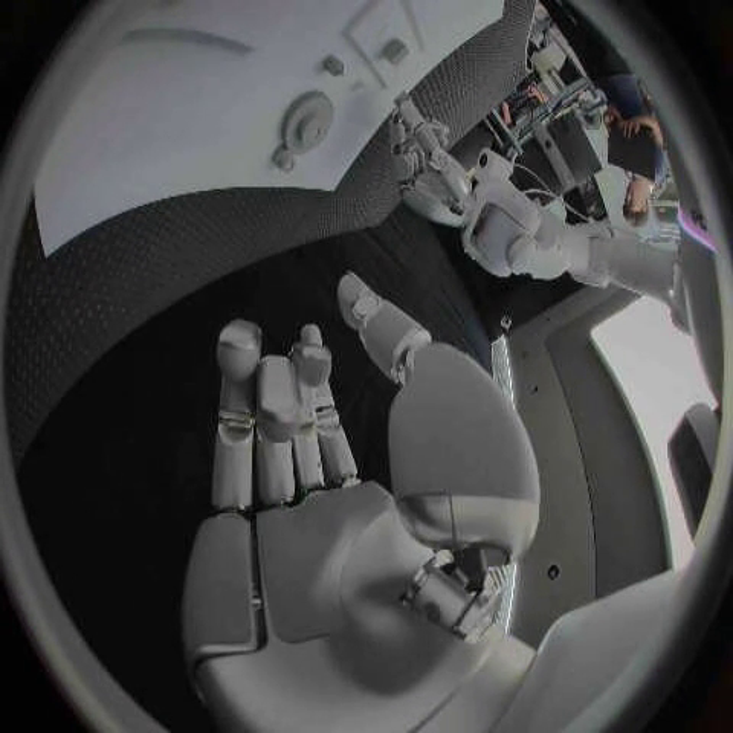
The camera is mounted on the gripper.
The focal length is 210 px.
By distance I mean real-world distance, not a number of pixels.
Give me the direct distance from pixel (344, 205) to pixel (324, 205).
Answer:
7.9cm
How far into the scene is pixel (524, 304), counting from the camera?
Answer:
261.0cm
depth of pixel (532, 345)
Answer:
247.5cm
